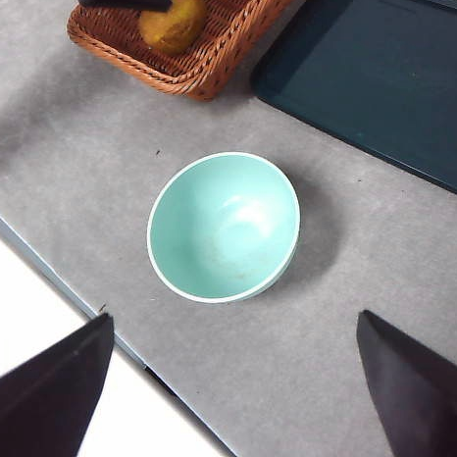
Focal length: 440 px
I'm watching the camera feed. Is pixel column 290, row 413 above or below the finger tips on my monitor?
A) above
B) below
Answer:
B) below
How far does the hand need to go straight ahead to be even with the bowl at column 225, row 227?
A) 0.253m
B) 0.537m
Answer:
A) 0.253m
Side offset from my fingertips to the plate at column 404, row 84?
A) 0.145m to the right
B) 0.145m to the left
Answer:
A) 0.145m to the right
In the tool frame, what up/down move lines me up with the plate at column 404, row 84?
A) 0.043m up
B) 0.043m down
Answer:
A) 0.043m up
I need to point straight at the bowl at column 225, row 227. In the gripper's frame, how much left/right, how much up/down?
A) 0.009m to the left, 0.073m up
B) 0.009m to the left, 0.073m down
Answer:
B) 0.009m to the left, 0.073m down
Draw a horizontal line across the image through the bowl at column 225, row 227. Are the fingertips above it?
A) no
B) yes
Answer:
A) no
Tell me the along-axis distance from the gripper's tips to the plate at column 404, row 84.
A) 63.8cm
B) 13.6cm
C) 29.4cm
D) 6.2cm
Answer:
C) 29.4cm
